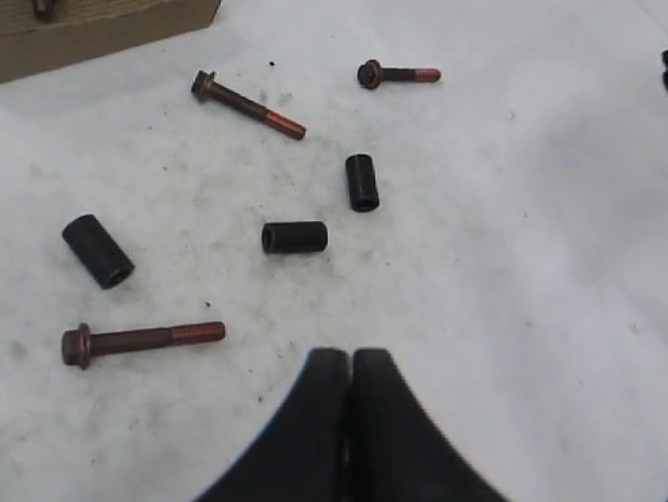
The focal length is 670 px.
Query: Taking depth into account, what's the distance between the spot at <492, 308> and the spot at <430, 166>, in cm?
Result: 10.8
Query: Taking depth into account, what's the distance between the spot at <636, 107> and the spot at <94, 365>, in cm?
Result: 51.4
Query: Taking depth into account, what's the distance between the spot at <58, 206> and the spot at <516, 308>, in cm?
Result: 27.7
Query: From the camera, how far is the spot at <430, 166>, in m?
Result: 0.460
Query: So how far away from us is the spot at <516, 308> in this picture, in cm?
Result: 42.9
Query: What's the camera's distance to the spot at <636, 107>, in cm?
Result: 60.1
